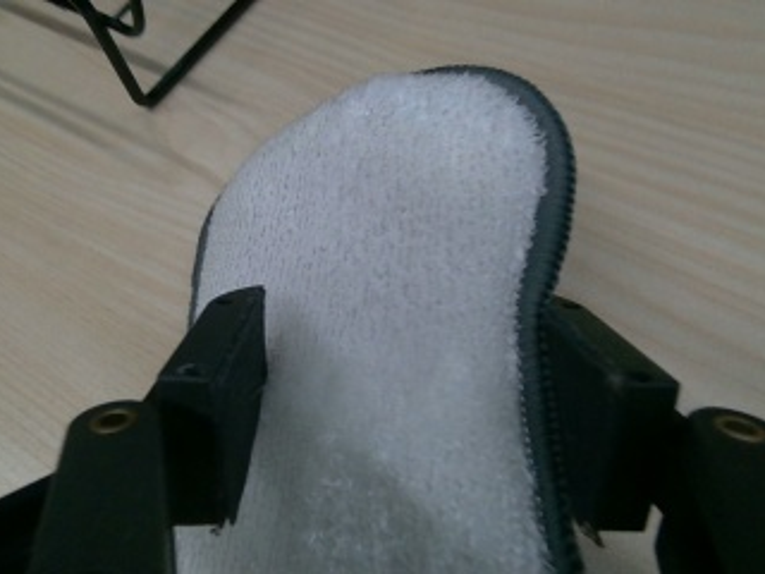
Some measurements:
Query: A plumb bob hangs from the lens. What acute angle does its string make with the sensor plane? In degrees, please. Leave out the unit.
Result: 65
